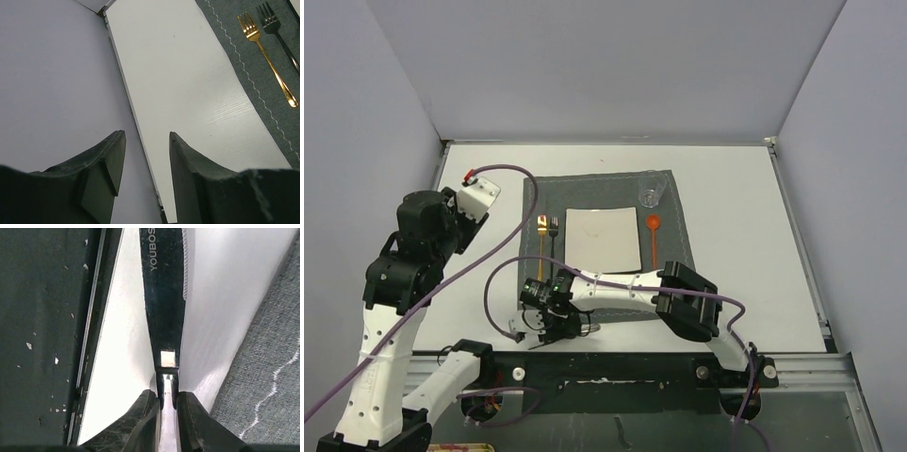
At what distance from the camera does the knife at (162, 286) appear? Approximately 10.9 cm.
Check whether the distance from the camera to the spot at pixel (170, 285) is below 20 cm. Yes.
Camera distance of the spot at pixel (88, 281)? Approximately 12.7 cm.
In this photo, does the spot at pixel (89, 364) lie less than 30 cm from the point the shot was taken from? Yes.
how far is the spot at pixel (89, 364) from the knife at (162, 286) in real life Approximately 6.4 cm.
